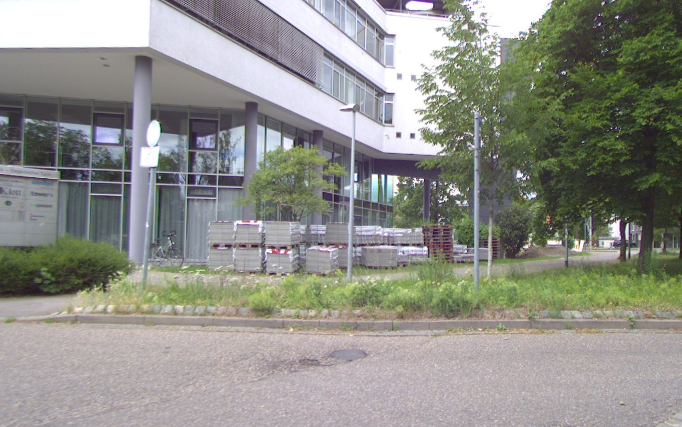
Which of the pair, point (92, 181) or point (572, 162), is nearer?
point (572, 162)

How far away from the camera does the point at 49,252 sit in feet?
35.9

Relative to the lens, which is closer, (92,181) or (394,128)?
(92,181)

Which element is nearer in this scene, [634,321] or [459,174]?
[634,321]

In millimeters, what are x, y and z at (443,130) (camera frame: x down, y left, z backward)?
(-1745, -2256, -11319)

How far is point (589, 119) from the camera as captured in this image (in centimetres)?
1136

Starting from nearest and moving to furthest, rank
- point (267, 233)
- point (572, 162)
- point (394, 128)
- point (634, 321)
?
point (634, 321)
point (572, 162)
point (267, 233)
point (394, 128)

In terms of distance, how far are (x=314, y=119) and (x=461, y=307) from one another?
59.3ft

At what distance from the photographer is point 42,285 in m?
10.6

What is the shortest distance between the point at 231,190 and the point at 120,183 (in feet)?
14.4

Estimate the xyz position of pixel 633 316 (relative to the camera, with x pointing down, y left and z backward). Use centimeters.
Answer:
(148, -438, -752)

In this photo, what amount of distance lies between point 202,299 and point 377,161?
26578 mm

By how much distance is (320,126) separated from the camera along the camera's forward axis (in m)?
25.8

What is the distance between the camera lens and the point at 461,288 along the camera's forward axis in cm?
826

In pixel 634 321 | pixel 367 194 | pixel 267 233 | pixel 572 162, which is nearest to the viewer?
pixel 634 321

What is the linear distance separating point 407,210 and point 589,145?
116 feet

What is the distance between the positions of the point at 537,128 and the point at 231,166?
48.2 feet

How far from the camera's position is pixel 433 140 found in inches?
493

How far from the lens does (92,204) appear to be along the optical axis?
857 inches

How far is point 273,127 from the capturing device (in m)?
24.4

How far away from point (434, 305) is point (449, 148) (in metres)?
4.89

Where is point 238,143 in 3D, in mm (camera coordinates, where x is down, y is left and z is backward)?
(-2879, 4392, -22707)

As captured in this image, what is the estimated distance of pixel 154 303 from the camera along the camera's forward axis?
25.3ft
